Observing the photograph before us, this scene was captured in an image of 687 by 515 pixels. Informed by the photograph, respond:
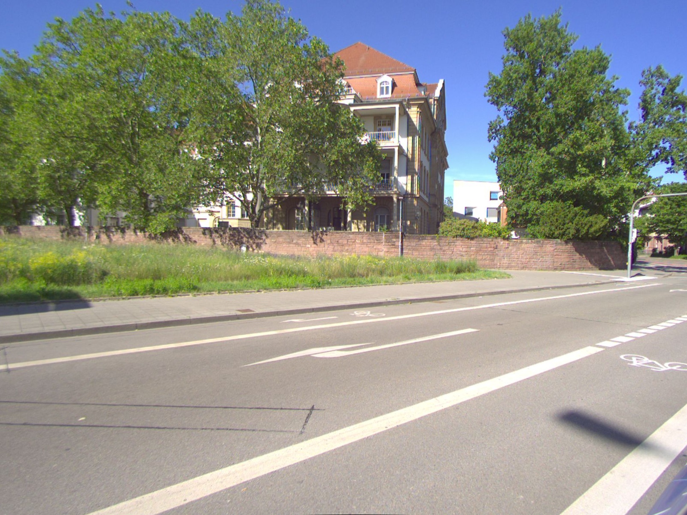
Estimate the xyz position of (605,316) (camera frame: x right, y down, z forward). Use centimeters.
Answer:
(632, 136, 1008)

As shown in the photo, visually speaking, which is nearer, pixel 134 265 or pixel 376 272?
pixel 134 265

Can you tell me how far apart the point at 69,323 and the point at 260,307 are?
381 cm

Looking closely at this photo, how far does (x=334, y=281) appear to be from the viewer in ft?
49.8

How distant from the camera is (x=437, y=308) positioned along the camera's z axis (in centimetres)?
1135

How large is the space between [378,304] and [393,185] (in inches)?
1254

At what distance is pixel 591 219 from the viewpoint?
1197 inches

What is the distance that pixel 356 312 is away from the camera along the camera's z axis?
10519mm

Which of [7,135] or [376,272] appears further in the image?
[7,135]

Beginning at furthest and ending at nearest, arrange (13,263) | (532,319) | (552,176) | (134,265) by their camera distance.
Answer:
(552,176), (134,265), (13,263), (532,319)

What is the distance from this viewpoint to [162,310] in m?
9.33

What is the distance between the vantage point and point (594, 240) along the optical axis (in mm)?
32841

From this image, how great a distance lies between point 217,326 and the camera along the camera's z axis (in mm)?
8381

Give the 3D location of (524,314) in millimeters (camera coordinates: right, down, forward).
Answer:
(4456, 1343, 10327)

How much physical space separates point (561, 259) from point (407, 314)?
2589 centimetres

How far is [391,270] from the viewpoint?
1871 cm

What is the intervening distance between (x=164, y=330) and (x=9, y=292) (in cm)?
466

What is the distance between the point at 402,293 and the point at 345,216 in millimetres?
38044

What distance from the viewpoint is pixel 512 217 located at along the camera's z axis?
6114 cm

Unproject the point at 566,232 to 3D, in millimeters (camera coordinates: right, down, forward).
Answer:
(16875, -1839, 31587)

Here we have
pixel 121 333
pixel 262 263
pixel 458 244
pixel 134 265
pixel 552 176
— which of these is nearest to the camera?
pixel 121 333

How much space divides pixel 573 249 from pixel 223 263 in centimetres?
2735

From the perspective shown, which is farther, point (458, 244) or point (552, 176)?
point (552, 176)
